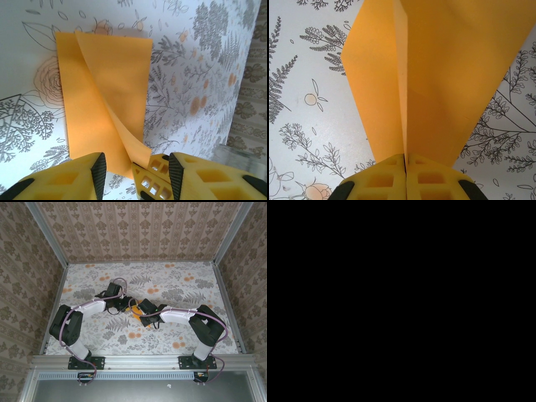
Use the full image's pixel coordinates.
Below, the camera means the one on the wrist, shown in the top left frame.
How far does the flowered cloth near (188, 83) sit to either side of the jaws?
88 millimeters to the right
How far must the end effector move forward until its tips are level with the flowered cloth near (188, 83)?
192 millimeters
